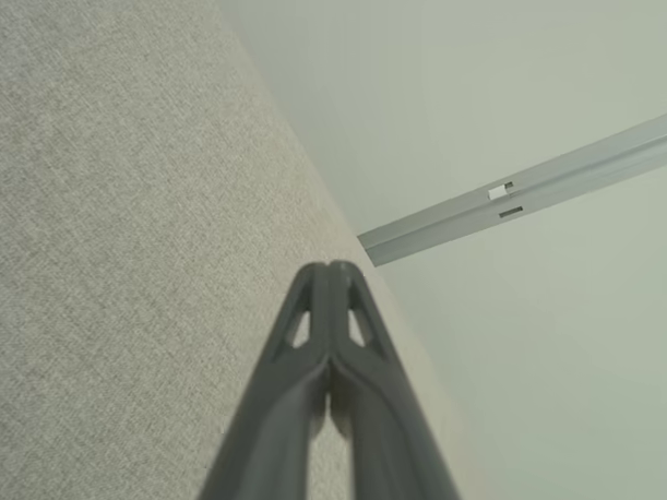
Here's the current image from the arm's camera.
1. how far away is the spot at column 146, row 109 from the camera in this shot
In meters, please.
0.262m.
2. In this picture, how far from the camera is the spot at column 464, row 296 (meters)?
0.905m.
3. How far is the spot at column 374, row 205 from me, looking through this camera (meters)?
0.820m.
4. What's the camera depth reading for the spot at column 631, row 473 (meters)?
1.121m.
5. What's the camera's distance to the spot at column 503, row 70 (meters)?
0.686m.
